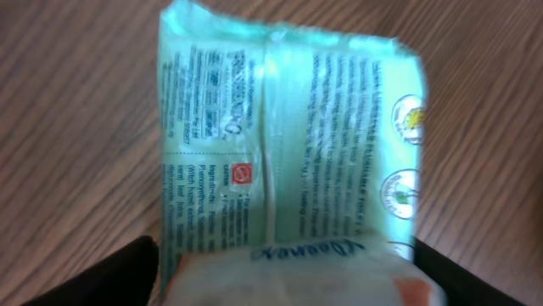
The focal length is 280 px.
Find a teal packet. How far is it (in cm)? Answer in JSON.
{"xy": [291, 101], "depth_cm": 6.7}
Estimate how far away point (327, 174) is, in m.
0.070
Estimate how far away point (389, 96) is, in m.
0.069
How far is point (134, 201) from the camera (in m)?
0.166
